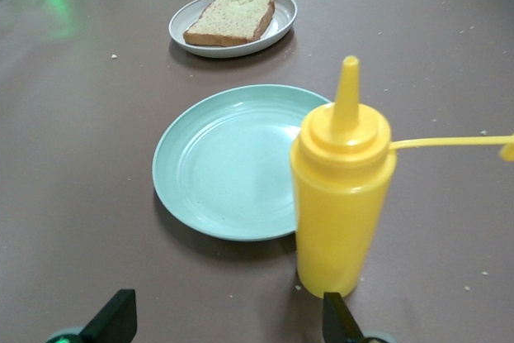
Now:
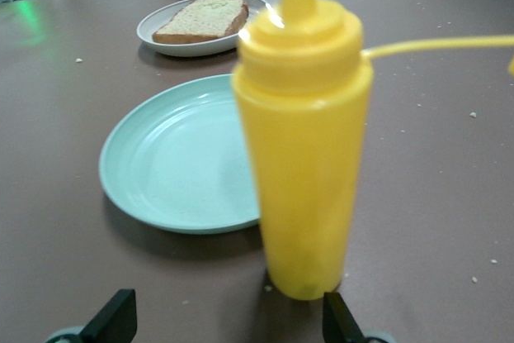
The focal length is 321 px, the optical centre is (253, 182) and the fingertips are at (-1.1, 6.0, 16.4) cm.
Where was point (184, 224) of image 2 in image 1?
[226, 231]
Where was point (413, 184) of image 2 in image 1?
[423, 200]
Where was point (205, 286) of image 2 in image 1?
[246, 283]
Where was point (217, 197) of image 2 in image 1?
[254, 205]
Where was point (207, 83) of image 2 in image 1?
[241, 92]
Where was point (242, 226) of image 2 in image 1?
[278, 236]
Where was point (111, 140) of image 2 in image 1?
[160, 148]
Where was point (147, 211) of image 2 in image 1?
[193, 216]
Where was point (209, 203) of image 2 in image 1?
[247, 211]
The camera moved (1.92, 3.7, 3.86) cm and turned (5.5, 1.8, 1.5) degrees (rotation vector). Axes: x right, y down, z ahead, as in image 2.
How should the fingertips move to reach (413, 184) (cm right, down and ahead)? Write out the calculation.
Match in image 1: (423, 200)
Lens distortion: small
With the camera's turn undone = (423, 200) rotated by (-5.5, -1.8, -1.5) degrees = (413, 226)
Parallax in y = 226 - 184 = 42 px
Pixels from centre = 226 - 182 = 44 px
Depth = (focal length * move down - pixels from centre * move ahead) / parallax = (321 * 3.7 - 44 * 3.86) / 42 = (1187.7 - 169.84) / 42 = 1017.86 / 42 = 24.2 cm
Right of the camera = (x - centre x) * depth / focal length = (413 - 253) * 24.2 / 321 = 12.1 cm
Down from the camera = (y - centre y) * depth / focal length = (184 - 182) * 24.2 / 321 = 0.2 cm
From the fingertips = (right, down, depth) - fingertips = (12.1, 0.2, 24.2) - (-1.1, 6.0, 16.4) = (13.2, -5.8, 7.8) cm
Is that point where the fingertips would close? no
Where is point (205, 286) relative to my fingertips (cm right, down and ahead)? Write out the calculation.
Match in image 1: (246, 283)
Lens distortion: small
With the camera's turn undone = (246, 283) rotated by (-5.5, -1.8, -1.5) degrees = (239, 318)
Parallax in x = 239 - 205 = 34 px
Pixels from centre = 239 - 253 = -14 px
Depth = (focal length * move right - pixels from centre * move ahead) / parallax = (321 * 1.92 - (-14) * 3.86) / 34 = (616.32 - (-54.04)) / 34 = 670.36 / 34 = 19.7 cm
Right of the camera = (x - centre x) * depth / focal length = (205 - 253) * 19.7 / 321 = -2.9 cm
Down from the camera = (y - centre y) * depth / focal length = (286 - 182) * 19.7 / 321 = 6.4 cm
From the fingertips = (right, down, depth) - fingertips = (-2.9, 6.4, 19.7) - (-1.1, 6.0, 16.4) = (-1.8, 0.4, 3.3) cm
Is that point where the fingertips would close? no
